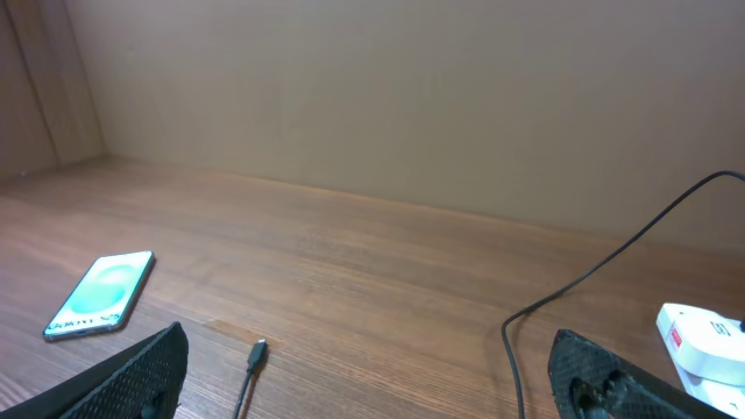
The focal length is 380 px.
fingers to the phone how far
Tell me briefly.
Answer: 40.7 cm in a straight line.
